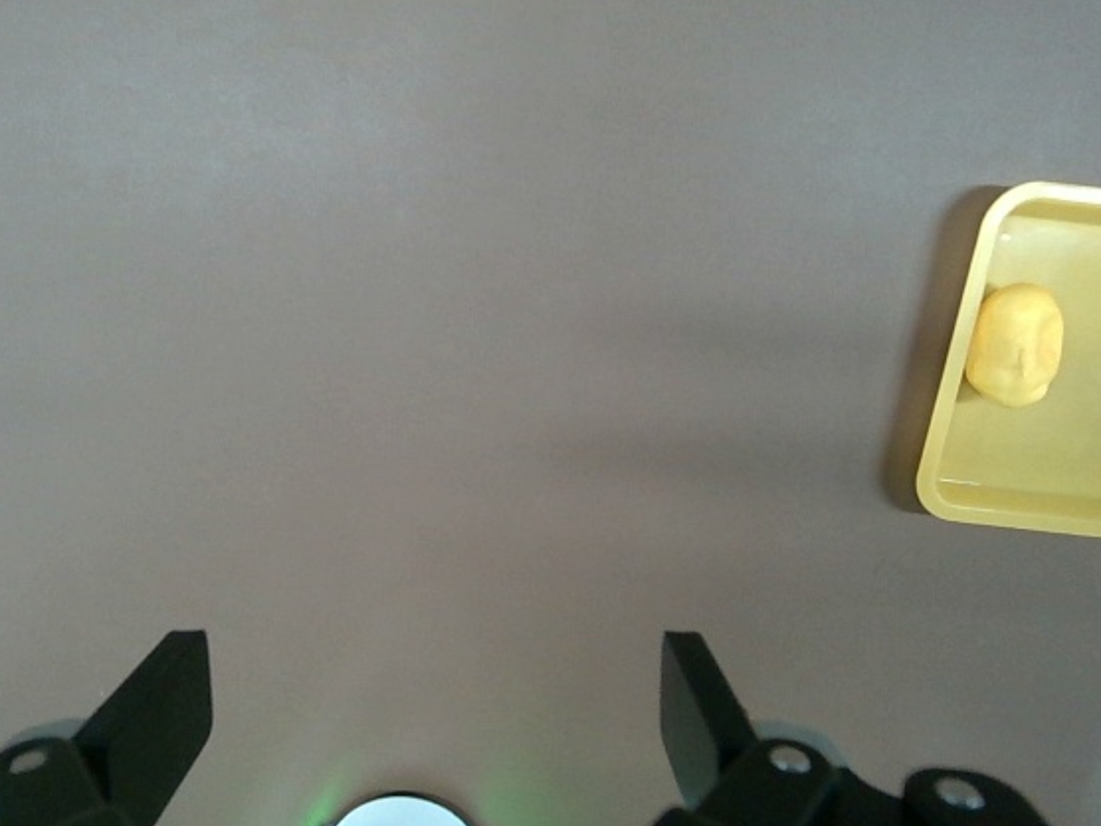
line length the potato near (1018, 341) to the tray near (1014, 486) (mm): 139
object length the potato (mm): 89
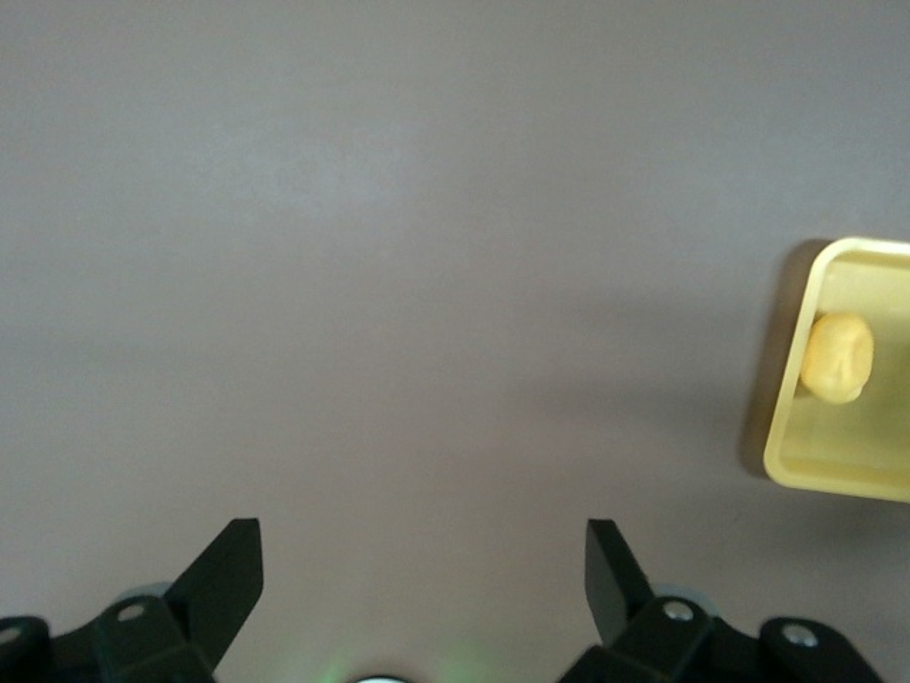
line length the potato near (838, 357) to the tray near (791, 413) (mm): 83
